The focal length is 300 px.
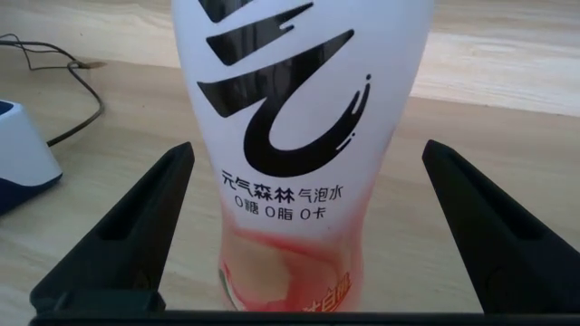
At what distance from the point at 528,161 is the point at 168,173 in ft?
1.114

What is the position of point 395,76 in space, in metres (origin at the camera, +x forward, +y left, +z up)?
(0.067, -0.024, 0.020)

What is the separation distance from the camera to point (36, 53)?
0.588 metres

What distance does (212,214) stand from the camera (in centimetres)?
22.5

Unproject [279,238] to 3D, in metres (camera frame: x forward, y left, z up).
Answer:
(0.089, 0.003, -0.022)

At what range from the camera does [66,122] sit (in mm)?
353

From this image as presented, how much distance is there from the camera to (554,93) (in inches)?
14.47

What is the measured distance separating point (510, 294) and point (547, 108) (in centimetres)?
42.5

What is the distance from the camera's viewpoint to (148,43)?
530 mm

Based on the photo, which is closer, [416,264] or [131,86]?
[416,264]

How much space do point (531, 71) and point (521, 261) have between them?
1.319 ft

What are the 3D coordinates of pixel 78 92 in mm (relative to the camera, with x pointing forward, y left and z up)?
(434, 310, 106)

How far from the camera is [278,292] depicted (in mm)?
103

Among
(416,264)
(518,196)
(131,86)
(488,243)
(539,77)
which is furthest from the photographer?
(131,86)

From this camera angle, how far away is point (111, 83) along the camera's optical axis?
46.6 centimetres

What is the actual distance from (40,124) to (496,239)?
1.454 ft

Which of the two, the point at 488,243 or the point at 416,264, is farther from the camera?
the point at 416,264

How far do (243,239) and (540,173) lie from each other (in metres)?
0.309

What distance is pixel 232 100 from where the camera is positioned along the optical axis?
63mm

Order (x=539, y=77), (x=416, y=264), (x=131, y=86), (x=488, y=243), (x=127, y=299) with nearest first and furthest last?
(x=127, y=299), (x=488, y=243), (x=416, y=264), (x=539, y=77), (x=131, y=86)

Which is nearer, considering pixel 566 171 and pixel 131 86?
pixel 566 171

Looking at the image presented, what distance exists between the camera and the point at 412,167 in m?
0.281

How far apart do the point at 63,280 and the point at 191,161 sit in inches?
2.45
